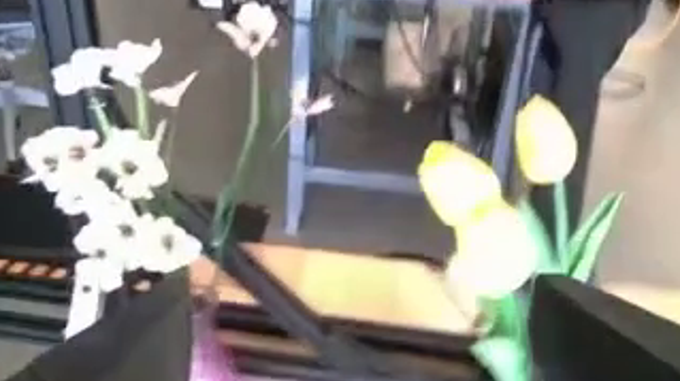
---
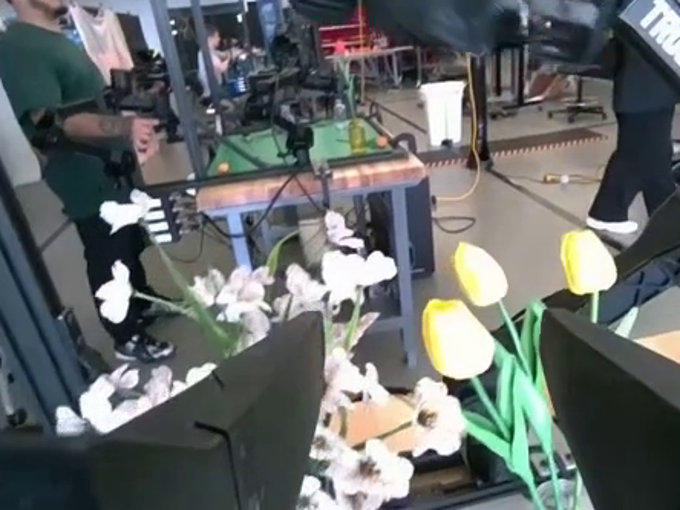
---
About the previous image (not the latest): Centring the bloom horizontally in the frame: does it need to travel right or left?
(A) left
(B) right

(A)

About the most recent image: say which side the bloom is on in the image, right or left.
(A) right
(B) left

(A)

